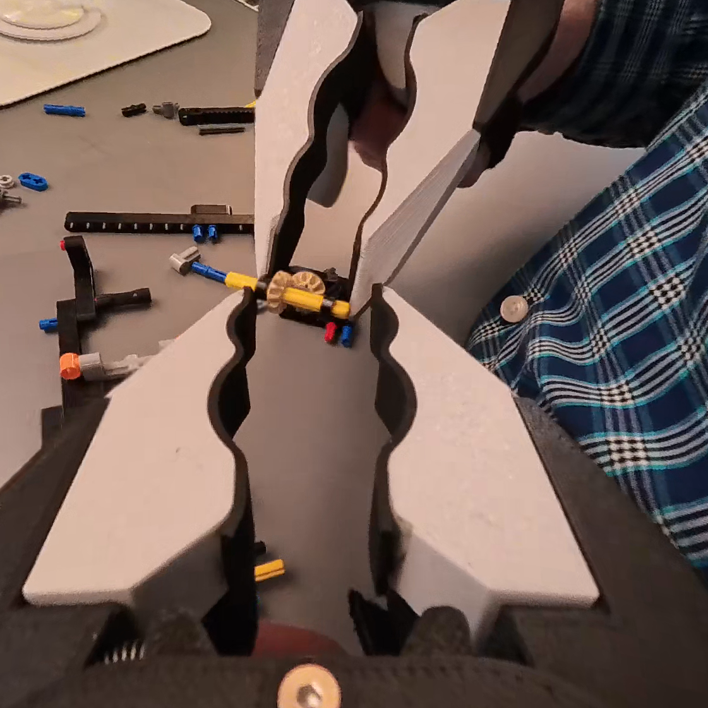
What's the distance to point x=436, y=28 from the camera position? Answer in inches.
6.0 inches

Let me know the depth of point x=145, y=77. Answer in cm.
35.4 centimeters

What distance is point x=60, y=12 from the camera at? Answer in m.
0.362 meters

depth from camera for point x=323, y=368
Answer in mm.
240 millimeters

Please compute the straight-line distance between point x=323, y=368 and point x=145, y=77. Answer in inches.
10.8 inches

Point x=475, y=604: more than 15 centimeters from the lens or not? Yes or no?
No

